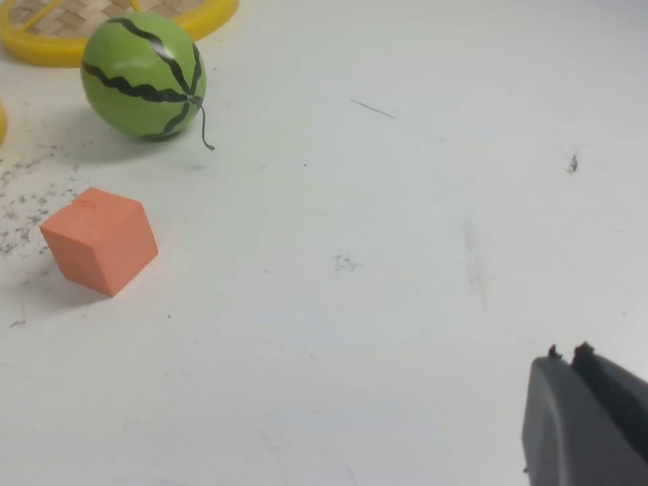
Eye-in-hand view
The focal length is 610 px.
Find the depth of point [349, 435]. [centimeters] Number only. 23.3
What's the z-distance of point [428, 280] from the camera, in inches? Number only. 11.3
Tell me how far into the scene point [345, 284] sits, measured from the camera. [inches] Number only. 11.4
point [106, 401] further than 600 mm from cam No.
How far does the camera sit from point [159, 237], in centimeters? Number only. 33.2
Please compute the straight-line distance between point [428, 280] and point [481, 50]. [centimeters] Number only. 23.4
